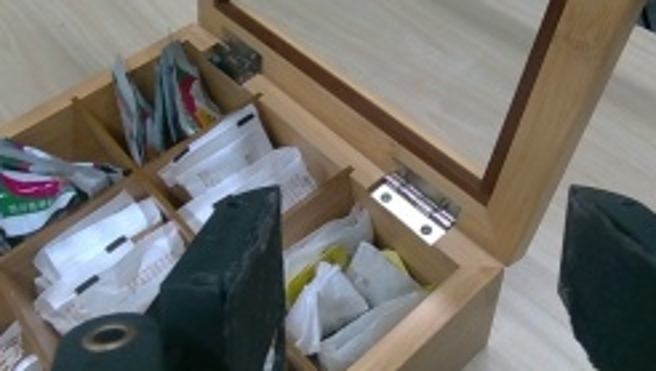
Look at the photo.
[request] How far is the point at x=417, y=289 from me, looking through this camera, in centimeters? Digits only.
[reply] 25
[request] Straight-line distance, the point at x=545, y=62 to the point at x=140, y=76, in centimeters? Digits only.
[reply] 23
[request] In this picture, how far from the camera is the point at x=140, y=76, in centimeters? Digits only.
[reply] 32
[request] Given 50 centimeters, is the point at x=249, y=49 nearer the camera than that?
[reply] Yes
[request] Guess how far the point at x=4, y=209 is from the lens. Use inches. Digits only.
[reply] 11
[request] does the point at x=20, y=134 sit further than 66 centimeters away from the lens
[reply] No
